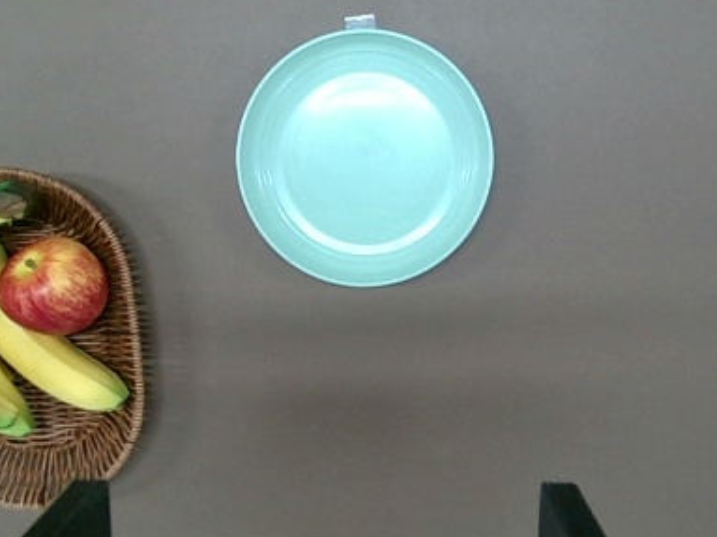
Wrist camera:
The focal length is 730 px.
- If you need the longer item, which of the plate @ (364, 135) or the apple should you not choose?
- The apple
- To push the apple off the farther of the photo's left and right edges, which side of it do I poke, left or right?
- Left
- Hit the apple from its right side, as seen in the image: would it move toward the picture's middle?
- No
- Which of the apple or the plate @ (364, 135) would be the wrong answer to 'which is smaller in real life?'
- The plate
